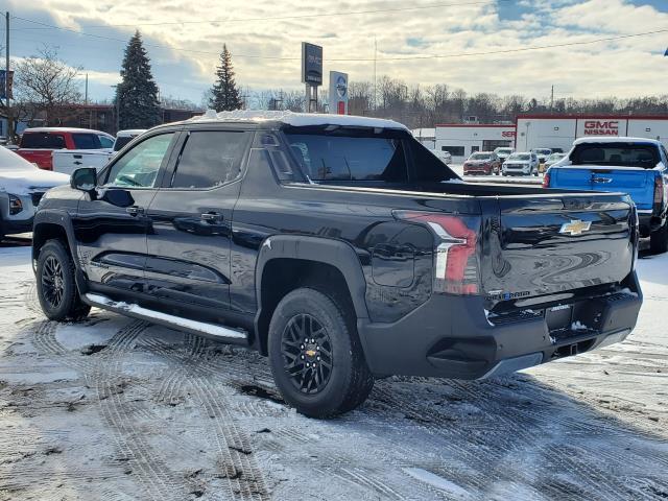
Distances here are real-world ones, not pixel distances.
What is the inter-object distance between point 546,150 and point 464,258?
6030 centimetres

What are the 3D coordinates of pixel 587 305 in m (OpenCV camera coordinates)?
(1.44, 0.31, 4.06)

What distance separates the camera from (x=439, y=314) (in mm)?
3447

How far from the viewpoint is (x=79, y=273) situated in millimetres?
5965

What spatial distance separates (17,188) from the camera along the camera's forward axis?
1062 cm

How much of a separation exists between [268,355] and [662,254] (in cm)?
890

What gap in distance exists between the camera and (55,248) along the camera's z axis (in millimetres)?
6230

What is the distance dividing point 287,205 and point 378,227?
2.46 feet

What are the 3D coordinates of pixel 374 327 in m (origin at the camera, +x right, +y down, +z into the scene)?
(0.21, 0.40, 3.69)

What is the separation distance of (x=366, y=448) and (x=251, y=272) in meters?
1.28

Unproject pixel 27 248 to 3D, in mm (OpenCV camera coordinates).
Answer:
(-4715, -24, 10984)

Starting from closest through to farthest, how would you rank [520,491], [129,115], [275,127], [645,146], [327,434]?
1. [520,491]
2. [327,434]
3. [275,127]
4. [645,146]
5. [129,115]

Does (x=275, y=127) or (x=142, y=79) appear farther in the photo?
(x=142, y=79)

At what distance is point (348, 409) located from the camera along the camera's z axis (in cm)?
406

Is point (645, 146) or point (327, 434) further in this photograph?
point (645, 146)

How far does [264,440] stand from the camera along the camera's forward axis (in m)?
3.81

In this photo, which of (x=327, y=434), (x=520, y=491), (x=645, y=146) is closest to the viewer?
(x=520, y=491)

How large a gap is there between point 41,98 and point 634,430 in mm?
46678

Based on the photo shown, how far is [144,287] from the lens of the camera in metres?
5.23

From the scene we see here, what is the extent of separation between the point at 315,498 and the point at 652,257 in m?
9.21

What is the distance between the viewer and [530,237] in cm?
362

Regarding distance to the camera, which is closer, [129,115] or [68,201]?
[68,201]

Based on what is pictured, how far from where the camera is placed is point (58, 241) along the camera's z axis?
6.27 meters
